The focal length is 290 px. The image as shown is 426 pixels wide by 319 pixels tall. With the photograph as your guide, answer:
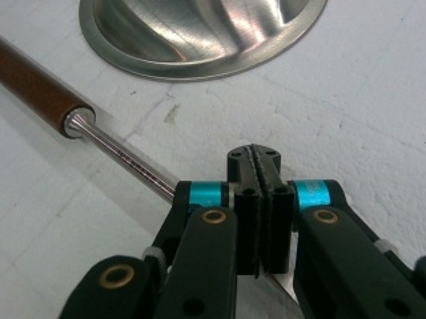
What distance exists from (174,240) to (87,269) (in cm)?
5.6

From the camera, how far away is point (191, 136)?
12.7 cm

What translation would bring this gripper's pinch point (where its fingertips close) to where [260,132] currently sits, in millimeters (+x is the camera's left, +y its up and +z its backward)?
(-8, 18, -11)

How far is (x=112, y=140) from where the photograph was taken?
13.1 cm

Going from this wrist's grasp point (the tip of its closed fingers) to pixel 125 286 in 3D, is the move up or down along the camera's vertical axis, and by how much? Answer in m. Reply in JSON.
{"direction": "down", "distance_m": 0.017}

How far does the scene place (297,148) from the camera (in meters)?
0.12

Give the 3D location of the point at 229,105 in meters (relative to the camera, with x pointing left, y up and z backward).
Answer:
(-0.008, 0.024, -0.131)

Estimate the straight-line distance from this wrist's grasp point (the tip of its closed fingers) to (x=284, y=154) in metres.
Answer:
0.02

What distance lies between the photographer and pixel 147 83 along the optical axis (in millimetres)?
145

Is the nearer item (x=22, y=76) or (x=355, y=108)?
(x=355, y=108)

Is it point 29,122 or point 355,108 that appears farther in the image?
point 29,122

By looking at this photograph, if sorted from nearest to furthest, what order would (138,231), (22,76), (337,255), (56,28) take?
(337,255)
(138,231)
(22,76)
(56,28)

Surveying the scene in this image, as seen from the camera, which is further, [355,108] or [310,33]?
[310,33]

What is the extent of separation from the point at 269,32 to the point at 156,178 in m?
0.09

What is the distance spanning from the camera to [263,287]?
0.306 feet

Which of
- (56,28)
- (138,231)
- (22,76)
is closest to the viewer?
(138,231)

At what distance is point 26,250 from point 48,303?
2.4cm

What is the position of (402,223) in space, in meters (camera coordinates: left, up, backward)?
(-0.066, -0.023, -0.098)

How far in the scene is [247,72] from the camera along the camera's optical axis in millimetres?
138

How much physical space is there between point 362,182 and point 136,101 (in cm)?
10.5

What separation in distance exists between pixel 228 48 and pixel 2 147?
120mm

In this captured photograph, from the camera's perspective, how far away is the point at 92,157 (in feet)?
0.43

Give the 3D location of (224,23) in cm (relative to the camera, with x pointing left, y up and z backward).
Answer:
(-0.6, 7.1, -14.9)

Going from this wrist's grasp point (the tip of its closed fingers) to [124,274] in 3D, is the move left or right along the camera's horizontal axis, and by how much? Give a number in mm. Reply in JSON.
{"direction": "left", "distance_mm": 29}

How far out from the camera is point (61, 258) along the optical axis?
0.372ft

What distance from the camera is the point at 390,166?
10.7cm

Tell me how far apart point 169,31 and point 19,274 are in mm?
130
